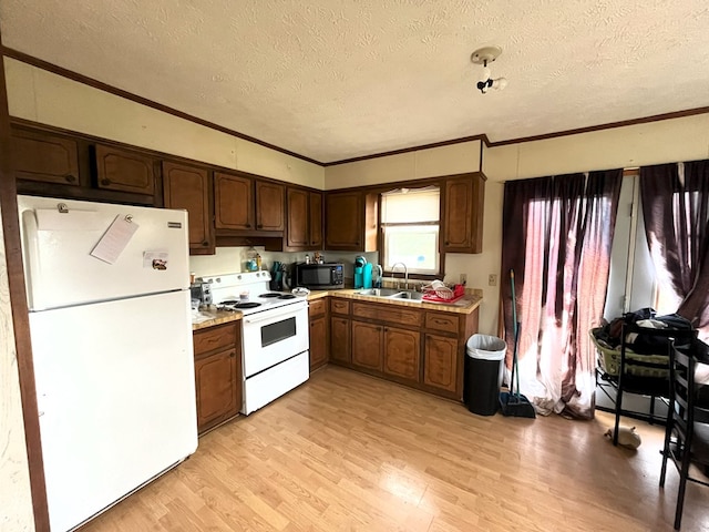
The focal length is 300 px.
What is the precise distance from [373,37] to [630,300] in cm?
284

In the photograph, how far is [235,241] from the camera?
3.05 metres

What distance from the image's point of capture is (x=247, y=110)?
226 cm

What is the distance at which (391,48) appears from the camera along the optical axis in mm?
1522

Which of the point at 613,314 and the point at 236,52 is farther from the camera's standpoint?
the point at 613,314

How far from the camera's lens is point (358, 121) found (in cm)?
249

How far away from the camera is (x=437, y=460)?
2066 mm

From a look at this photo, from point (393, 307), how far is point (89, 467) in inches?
94.4

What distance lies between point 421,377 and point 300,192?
2413 millimetres

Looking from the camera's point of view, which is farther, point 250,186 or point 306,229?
point 306,229

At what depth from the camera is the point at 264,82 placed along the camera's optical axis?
1864 millimetres

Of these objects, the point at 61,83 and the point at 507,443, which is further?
the point at 507,443

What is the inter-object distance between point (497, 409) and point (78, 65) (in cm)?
386

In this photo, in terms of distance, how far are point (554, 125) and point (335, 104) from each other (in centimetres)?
190

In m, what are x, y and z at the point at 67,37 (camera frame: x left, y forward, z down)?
(1.42, 1.46, -1.13)

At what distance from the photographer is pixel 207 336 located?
87.4 inches

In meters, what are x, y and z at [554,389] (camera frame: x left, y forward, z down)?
(-1.82, 2.70, 1.12)

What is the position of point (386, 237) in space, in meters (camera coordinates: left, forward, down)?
(-0.39, 3.66, -0.35)

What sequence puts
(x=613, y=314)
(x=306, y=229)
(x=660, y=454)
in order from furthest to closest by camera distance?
(x=306, y=229)
(x=613, y=314)
(x=660, y=454)

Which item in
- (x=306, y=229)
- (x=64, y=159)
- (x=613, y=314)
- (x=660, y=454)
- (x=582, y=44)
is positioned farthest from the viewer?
(x=306, y=229)

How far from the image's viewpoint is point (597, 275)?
2518 millimetres

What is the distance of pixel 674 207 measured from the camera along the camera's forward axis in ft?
7.42

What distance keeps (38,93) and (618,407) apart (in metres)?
4.27
